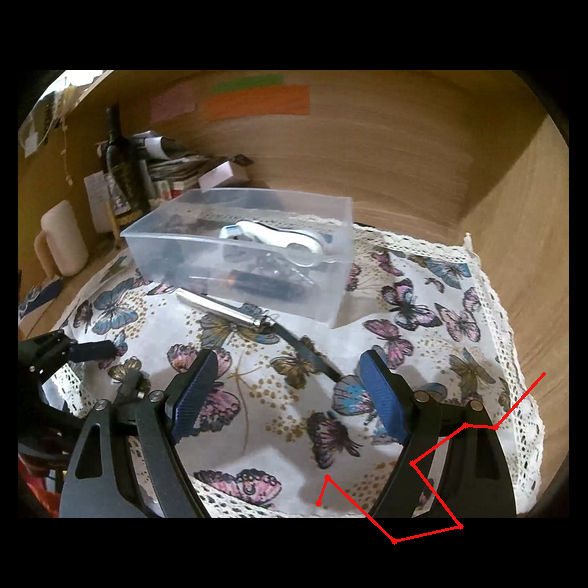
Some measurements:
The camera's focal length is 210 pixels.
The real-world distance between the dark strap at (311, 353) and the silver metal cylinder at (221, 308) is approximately 9.5 cm.
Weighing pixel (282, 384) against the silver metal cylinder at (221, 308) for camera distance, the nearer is pixel (282, 384).
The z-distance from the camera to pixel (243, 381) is 15.4 cm.
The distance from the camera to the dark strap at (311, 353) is 17.5 cm.
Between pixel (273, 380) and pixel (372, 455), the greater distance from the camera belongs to pixel (273, 380).
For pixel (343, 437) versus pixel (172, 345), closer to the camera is pixel (343, 437).
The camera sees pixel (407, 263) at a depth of 27.3 cm.
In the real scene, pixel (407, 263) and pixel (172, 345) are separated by 31.4 cm, point to point.
